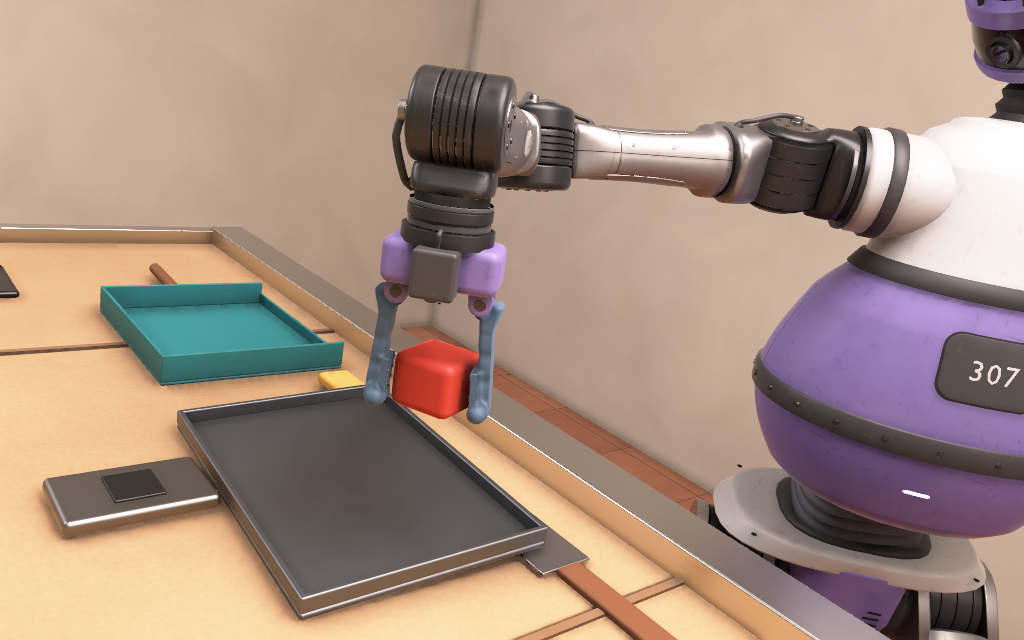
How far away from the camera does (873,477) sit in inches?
38.91

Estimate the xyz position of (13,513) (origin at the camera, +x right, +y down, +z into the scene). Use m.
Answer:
(-0.387, 0.150, 0.640)

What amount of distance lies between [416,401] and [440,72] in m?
0.244

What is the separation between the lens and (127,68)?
2.654 meters

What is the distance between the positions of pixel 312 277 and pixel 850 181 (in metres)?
0.798

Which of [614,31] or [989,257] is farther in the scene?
[614,31]

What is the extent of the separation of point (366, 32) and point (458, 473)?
2.684m

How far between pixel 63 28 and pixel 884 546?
261.7 centimetres

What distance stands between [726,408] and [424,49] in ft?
6.072

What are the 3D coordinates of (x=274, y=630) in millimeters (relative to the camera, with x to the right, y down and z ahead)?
(-163, 213, 564)

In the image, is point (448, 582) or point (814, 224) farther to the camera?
point (814, 224)

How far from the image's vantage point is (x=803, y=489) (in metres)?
1.189

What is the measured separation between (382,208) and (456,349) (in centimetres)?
284.3

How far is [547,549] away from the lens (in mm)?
710

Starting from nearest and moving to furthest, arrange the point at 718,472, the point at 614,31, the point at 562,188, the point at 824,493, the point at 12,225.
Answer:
the point at 562,188 → the point at 824,493 → the point at 12,225 → the point at 718,472 → the point at 614,31

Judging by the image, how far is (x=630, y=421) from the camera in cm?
286.4

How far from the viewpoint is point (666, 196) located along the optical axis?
105.95 inches

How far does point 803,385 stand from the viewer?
1.028 m

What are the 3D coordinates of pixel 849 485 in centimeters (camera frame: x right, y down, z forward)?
(41.5, 20.3, 101.2)

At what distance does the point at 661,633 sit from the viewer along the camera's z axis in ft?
2.039

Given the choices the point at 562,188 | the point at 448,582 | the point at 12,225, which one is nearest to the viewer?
the point at 448,582

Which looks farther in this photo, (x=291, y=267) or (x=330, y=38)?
(x=330, y=38)

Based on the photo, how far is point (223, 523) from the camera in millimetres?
675
